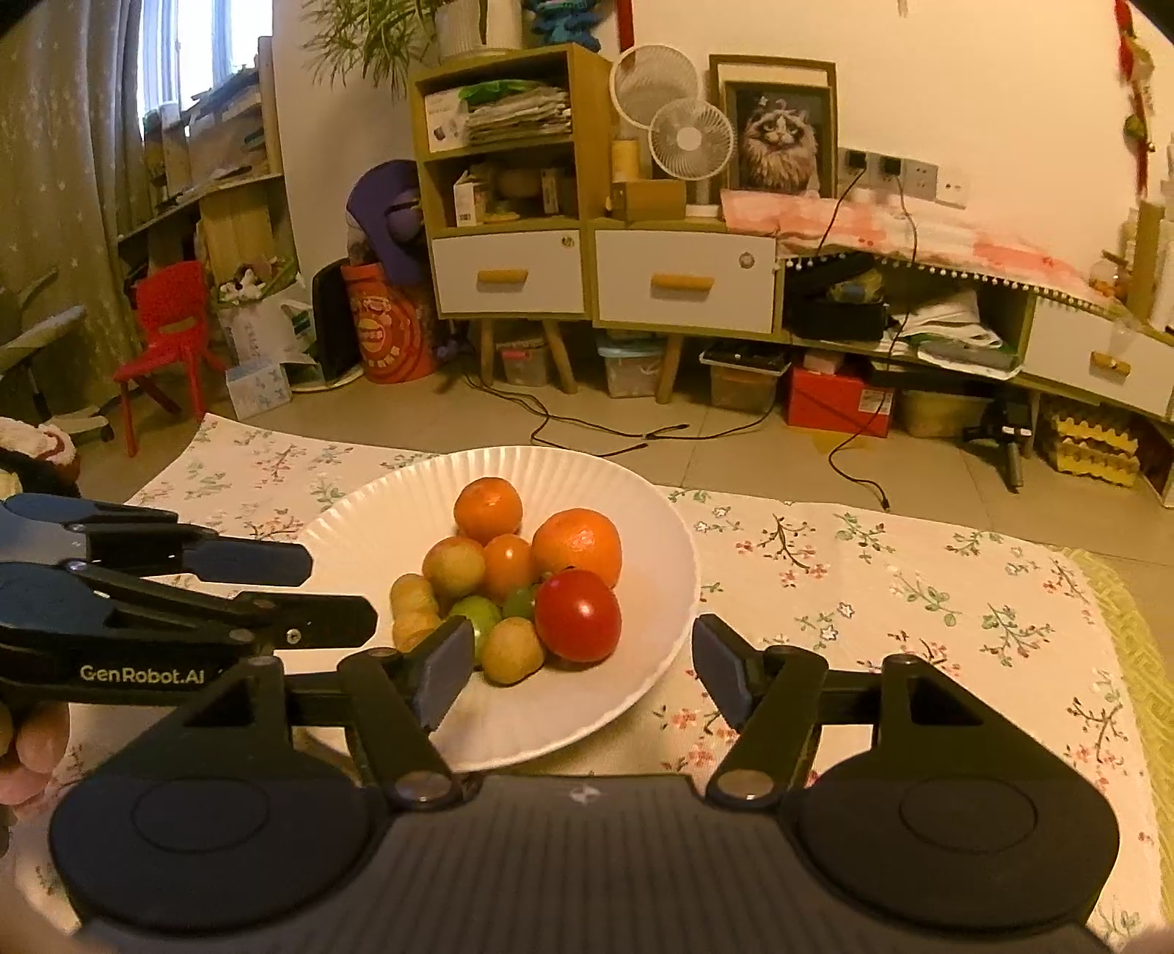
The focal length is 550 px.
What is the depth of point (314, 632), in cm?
15.5
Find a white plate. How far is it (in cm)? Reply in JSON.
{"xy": [376, 534], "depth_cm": 29.4}
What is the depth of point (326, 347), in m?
1.347
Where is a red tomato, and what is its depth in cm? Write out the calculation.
Location: (577, 610)
Edges: (577, 569), (577, 662)
Apparent span = 662 - 569 = 93 px
Physical span ~ 3.6 cm
Distance from the camera = focal length * physical span / apparent span = 550 * 3.6 / 93 = 21.3 cm
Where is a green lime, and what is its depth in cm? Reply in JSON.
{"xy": [486, 610], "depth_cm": 23.9}
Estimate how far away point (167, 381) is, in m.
1.501
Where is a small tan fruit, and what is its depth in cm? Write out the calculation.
Location: (511, 654)
Edges: (497, 624), (522, 679)
Apparent span = sqrt((522 - 497)**2 + (679 - 624)**2) = 60 px
Physical span ~ 2.5 cm
Distance from the camera = focal length * physical span / apparent span = 550 * 2.5 / 60 = 22.9 cm
